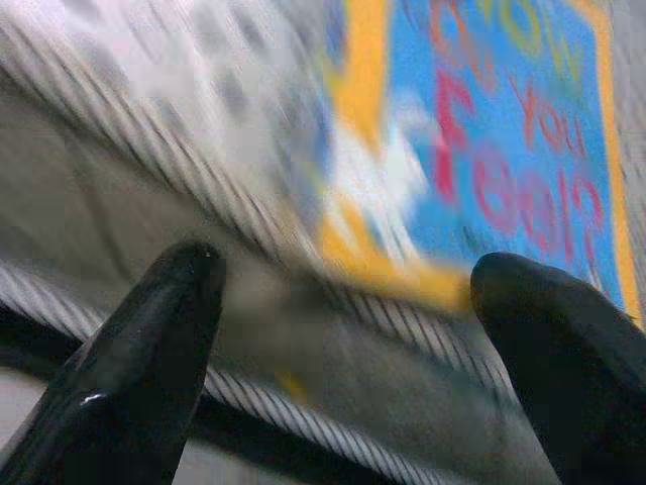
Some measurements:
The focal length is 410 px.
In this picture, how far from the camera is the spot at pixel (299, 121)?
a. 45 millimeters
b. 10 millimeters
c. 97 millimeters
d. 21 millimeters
c. 97 millimeters
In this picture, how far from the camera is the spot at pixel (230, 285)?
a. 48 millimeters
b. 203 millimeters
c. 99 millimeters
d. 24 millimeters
c. 99 millimeters
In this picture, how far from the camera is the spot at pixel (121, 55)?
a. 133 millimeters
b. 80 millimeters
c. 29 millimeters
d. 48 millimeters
b. 80 millimeters
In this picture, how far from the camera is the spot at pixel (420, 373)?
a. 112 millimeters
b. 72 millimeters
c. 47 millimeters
a. 112 millimeters
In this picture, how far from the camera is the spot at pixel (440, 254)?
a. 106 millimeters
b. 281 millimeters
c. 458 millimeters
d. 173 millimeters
a. 106 millimeters
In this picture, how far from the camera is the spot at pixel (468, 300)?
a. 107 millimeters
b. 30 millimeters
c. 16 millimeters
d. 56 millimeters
a. 107 millimeters
